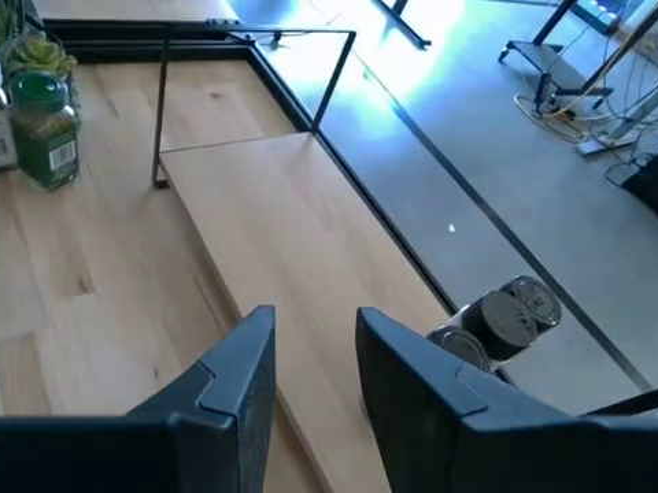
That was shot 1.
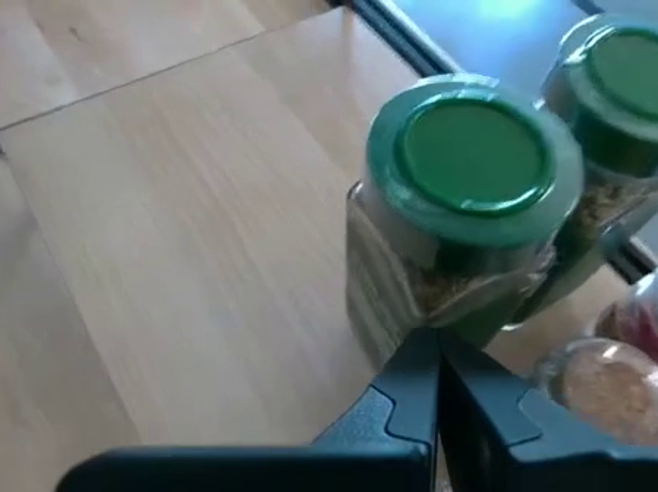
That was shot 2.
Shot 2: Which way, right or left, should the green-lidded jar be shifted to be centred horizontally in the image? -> left
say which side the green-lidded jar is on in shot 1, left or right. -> left
